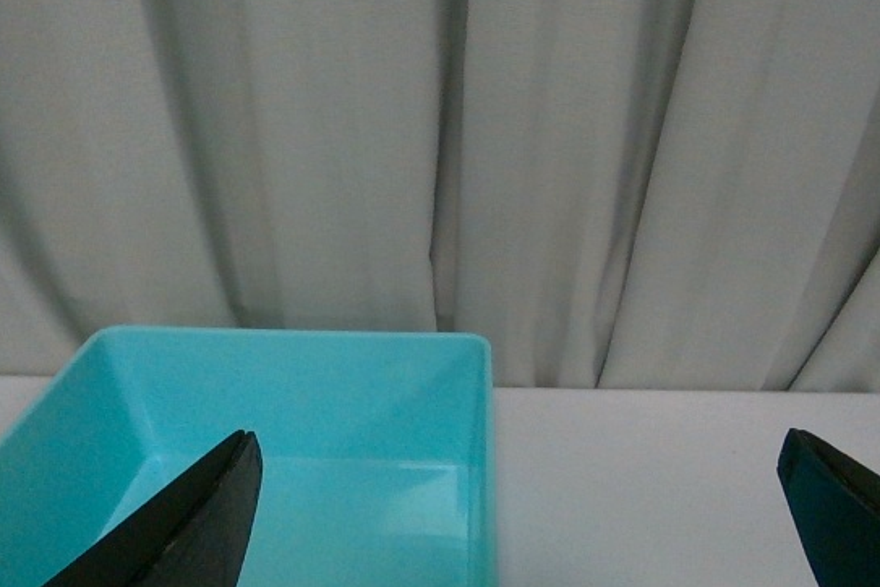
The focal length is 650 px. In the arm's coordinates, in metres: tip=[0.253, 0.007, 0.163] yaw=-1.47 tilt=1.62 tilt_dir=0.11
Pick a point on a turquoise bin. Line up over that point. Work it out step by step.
Turquoise bin: pixel (367, 581)
Spot straight below the gripper: below the picture
Offset right in the picture ≈ -0.052 m
Offset up in the picture ≈ 0.169 m
Picture right, in the arm's axes = (cos(yaw), sin(yaw)) = (cos(-1.47), sin(-1.47)) = (0.101, -0.995)
Picture up, in the arm's axes = (-sin(yaw), cos(yaw)) = (0.995, 0.101)
Move = offset right × picture right + offset up × picture up = -0.052 × (0.101, -0.995) + 0.169 × (0.995, 0.101) = (0.163, 0.069) m
Target = tip + move = (0.253, 0.007) + (0.163, 0.069) = (0.416, 0.076) m
Length of the move = √(0.163² + 0.069²) = 0.177 m
Lined up before moving (within 0.02 m)? 0.177 ≥ 0.02, so no
